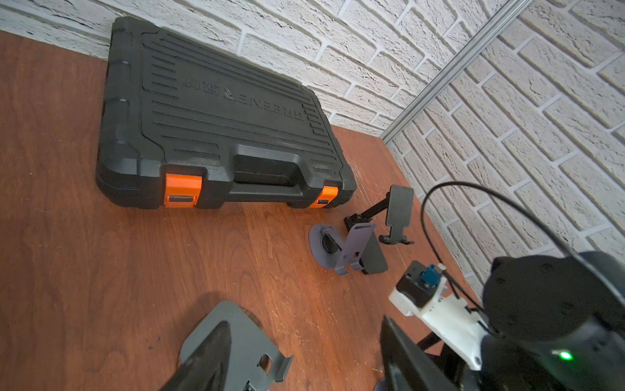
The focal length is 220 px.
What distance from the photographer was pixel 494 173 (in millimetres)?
591

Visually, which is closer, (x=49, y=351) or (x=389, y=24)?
(x=49, y=351)

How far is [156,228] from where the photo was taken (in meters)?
0.268

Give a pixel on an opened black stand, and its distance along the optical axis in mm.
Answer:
[399,208], 386 mm

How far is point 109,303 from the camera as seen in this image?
0.700 ft

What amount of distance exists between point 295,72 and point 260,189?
1.116ft

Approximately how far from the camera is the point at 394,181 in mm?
676

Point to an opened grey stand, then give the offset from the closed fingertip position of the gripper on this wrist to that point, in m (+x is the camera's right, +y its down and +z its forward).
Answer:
(355, 250), offset (0.078, 0.024, 0.262)

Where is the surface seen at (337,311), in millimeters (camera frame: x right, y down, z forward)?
(46, 159, 339)

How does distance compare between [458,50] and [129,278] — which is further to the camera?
[458,50]

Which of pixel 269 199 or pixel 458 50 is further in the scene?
pixel 458 50

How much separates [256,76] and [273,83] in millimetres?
33

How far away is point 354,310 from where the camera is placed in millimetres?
355

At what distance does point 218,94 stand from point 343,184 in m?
0.240

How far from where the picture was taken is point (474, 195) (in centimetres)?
62.6

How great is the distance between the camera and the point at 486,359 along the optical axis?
0.650 feet

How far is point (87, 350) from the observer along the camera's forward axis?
0.191 meters

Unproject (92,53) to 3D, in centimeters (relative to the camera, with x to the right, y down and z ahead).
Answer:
(-35.2, -22.8, 35.9)

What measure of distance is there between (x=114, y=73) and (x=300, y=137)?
0.256m
